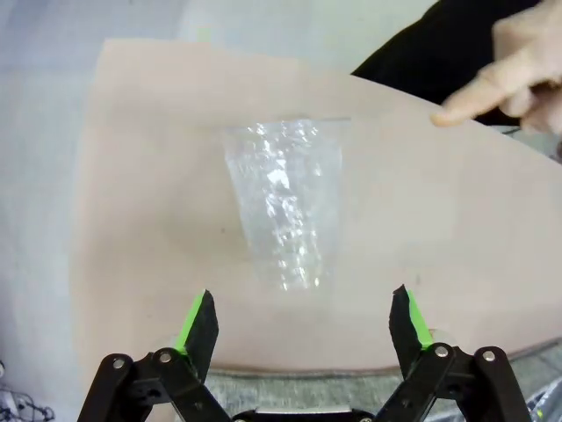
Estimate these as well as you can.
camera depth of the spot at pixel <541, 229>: 32.9 centimetres
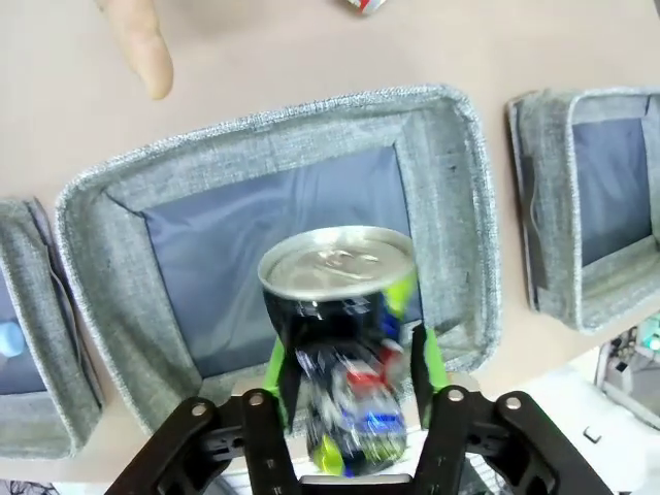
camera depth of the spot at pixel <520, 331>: 36.8 centimetres
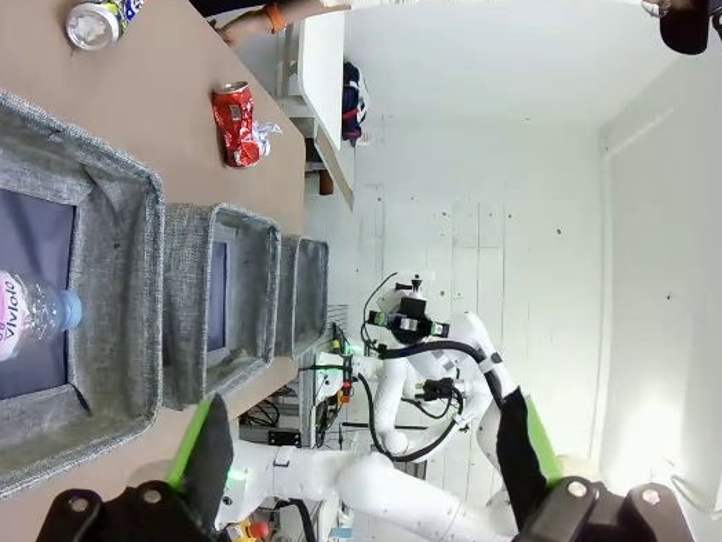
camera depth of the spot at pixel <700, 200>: 207.7 centimetres
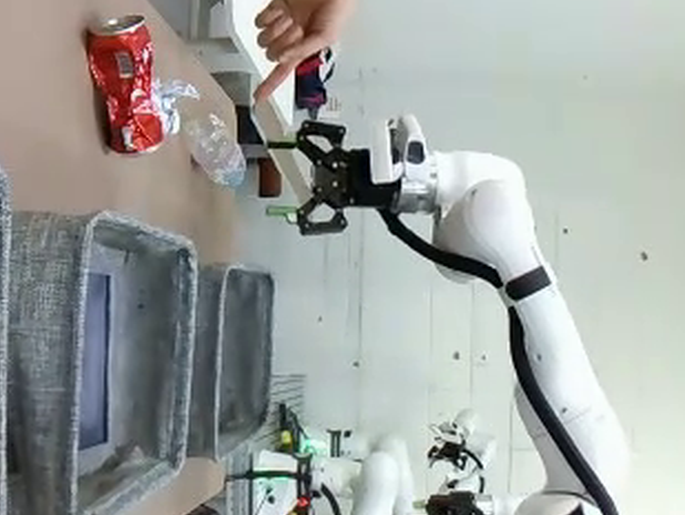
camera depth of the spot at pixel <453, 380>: 340.8 centimetres
